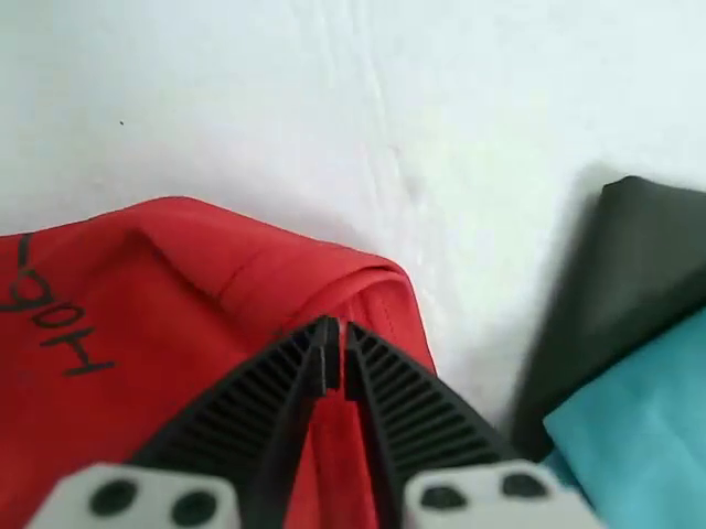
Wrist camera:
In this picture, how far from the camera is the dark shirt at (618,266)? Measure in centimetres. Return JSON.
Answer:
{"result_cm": 15.1}
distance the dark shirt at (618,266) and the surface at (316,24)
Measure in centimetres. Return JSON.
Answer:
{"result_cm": 11.7}
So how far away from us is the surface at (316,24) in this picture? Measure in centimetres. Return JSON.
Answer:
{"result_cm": 15.0}
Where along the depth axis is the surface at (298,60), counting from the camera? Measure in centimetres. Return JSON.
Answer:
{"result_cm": 15.3}
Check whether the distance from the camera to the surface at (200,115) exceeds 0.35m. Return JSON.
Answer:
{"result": false}
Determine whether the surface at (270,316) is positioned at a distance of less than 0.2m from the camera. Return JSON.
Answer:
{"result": true}
